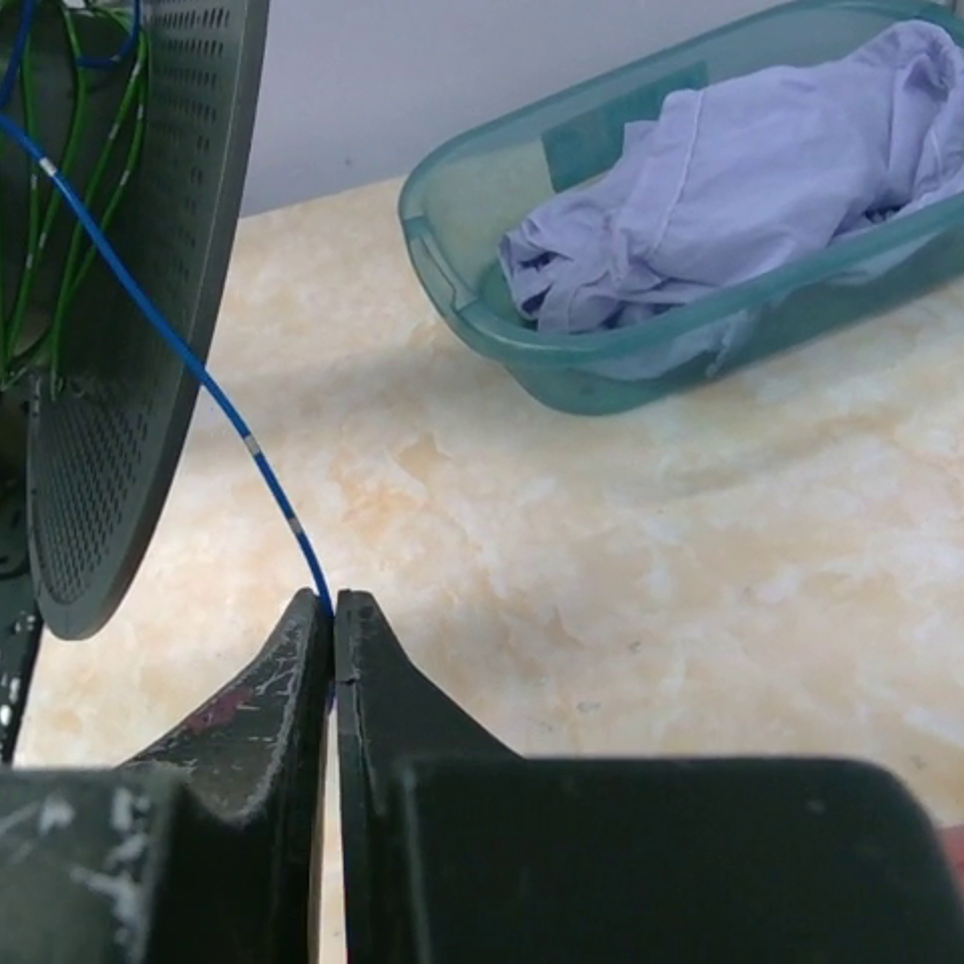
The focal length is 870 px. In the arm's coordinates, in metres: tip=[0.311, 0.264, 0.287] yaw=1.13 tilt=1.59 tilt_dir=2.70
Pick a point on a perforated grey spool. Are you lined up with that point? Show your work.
Perforated grey spool: pixel (103, 430)
Going straight down, the gripper lands: below the picture
Error right in the picture ≈ -0.042 m
Error up in the picture ≈ 0.035 m
Picture right, in the arm's axes = (cos(yaw), sin(yaw)) = (cos(1.13), sin(1.13)) = (0.427, 0.904)
Picture up, in the arm's axes = (-sin(yaw), cos(yaw)) = (-0.904, 0.427)
Move = error right × picture right + error up × picture up = -0.042 × (0.427, 0.904) + 0.035 × (-0.904, 0.427) = (-0.050, -0.023) m
New position = tip + move = (0.311, 0.264) + (-0.050, -0.023) = (0.261, 0.241) m
Length of the move = √((-0.050)² + (-0.023)²) = 0.055 m
Lined up (within 0.02 m)? 0.055 ≥ 0.02, so no
